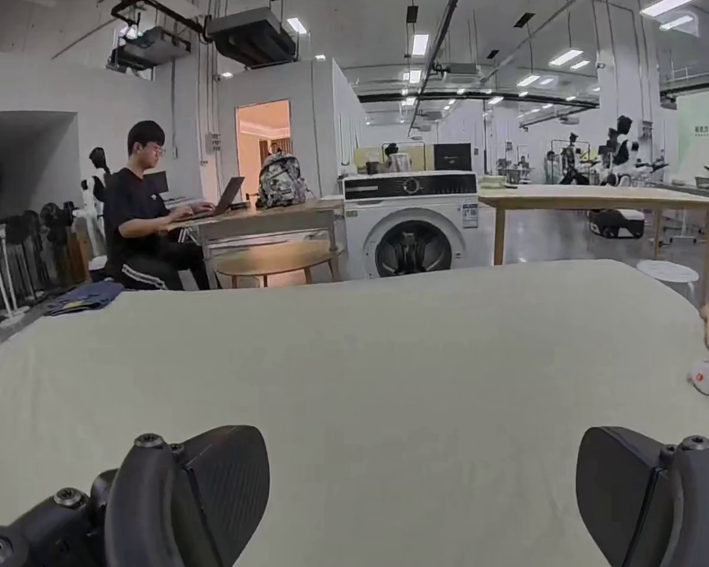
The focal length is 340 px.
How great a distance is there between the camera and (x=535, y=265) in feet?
3.08

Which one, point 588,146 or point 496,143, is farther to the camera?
point 496,143

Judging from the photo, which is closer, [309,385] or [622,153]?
[309,385]

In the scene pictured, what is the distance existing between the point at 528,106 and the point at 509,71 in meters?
1.14

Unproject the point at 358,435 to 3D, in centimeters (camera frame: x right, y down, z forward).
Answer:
(0.0, 19.5, 41.2)

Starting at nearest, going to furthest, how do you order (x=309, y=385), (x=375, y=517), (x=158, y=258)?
1. (x=375, y=517)
2. (x=309, y=385)
3. (x=158, y=258)

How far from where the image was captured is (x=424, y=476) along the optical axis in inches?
13.09

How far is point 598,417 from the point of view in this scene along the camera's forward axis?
34.3cm

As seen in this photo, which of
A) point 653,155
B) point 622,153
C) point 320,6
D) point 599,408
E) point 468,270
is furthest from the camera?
point 320,6

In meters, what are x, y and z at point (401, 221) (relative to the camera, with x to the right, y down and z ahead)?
(0.199, -0.266, 1.439)

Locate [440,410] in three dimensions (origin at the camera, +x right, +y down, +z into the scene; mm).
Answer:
(113, 175, 433)

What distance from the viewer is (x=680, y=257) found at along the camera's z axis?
2424 mm

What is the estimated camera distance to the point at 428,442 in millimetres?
382

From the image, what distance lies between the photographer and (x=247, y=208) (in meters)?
1.86

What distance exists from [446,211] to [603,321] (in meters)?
0.93

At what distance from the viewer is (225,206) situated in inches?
68.20

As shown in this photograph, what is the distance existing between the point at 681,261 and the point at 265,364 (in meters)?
3.83

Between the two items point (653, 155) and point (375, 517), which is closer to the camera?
point (375, 517)

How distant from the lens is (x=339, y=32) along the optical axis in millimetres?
7063

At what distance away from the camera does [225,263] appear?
1.91m

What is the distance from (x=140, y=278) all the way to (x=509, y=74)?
889.1cm

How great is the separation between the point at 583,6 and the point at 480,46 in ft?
10.25

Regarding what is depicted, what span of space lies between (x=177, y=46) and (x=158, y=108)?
119.3cm
